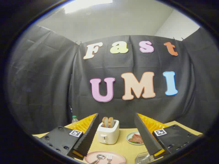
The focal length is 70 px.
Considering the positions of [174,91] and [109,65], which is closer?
[174,91]

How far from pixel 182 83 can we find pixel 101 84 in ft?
3.173

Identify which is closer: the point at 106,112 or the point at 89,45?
the point at 106,112

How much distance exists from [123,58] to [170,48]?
71.8 cm

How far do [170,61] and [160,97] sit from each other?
543 mm

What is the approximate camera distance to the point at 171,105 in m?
0.549

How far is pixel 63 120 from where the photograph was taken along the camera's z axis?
0.700 metres

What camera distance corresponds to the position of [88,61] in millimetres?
981

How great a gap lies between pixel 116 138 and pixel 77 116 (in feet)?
2.106

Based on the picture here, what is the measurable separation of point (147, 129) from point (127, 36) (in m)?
1.263

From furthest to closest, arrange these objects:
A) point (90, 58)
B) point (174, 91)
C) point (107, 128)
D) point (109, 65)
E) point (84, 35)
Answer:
1. point (84, 35)
2. point (90, 58)
3. point (109, 65)
4. point (174, 91)
5. point (107, 128)

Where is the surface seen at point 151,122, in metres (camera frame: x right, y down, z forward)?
(0.063, 0.073, 0.085)

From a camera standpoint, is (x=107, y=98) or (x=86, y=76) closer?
(x=107, y=98)

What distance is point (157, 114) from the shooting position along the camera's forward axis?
22.80 inches

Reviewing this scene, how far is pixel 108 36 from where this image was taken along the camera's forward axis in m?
1.119

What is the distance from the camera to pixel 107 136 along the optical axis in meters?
0.317

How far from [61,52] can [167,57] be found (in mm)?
1472

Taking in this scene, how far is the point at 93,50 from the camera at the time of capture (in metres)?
1.020

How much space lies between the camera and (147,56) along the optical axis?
767 mm

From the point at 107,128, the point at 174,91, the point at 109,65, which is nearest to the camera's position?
the point at 107,128

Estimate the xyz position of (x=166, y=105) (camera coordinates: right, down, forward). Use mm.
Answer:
(586, 277, 570)

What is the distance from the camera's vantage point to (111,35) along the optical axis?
112.2cm

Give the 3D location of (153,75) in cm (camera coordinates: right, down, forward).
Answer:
(46.7, -7.9, 69.1)
